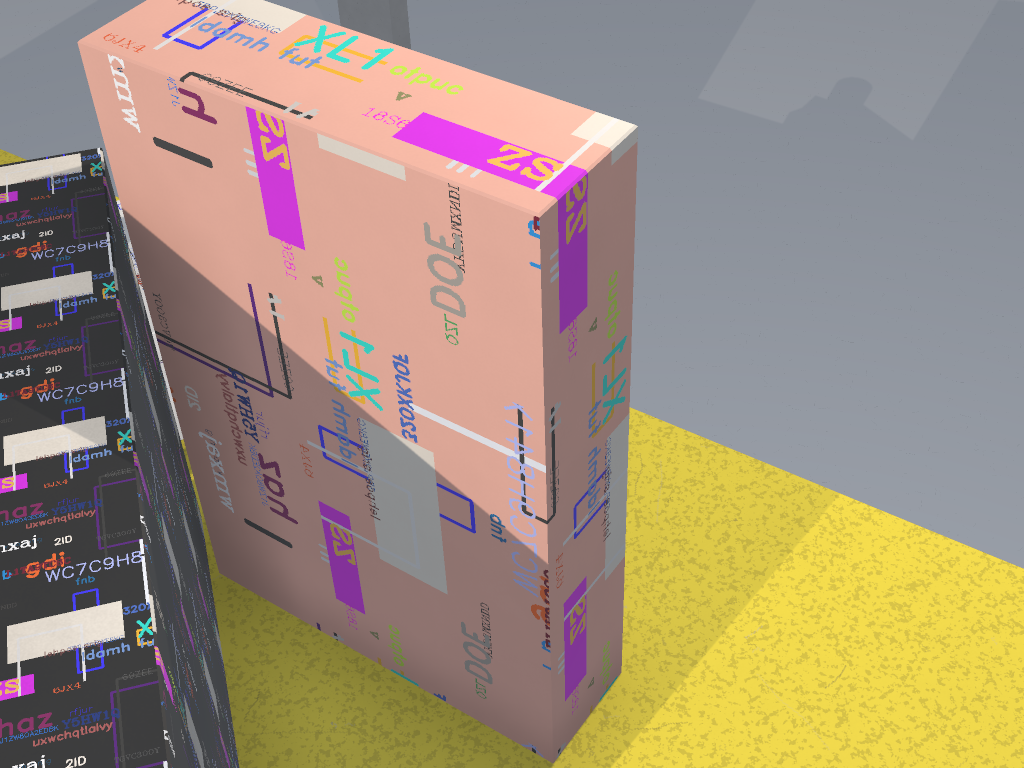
(1) In this image, which is closer: the box @ x=390, y=341 or the surface at x=631, y=603? Format: JSON
Solution: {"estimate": "box @ x=390, y=341"}
(2) Is it the case that the surface at x=13, y=740 is closer to the camera than the surface at x=606, y=670? Format: JSON
Solution: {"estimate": true}
(3) Can you tell how far the surface at x=7, y=301 is from the camera, in cm? Format: JSON
Solution: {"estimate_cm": 50.4}
(4) Depth of the surface at x=206, y=412 from the viewer, in cm? Format: JSON
Solution: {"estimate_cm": 60.6}
